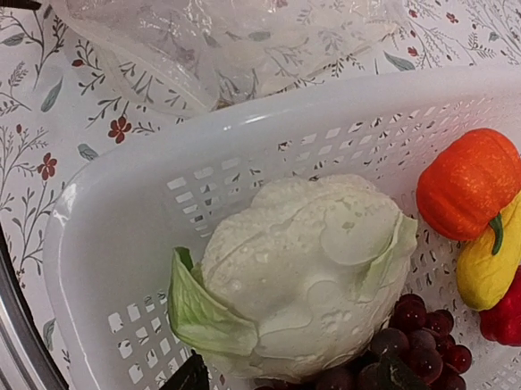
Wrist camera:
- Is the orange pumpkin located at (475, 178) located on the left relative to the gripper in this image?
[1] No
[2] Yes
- 1
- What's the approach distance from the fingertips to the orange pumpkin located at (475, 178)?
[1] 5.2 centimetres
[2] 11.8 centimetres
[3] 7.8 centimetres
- 3
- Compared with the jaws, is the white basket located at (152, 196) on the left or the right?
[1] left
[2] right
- 1
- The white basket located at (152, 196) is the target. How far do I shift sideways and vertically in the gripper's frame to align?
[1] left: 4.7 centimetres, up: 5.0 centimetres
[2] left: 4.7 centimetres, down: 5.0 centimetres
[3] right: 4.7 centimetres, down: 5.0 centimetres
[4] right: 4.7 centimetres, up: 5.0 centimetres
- 1
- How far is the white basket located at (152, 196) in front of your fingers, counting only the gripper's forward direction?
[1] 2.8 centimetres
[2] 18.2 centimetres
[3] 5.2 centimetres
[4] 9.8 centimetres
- 1
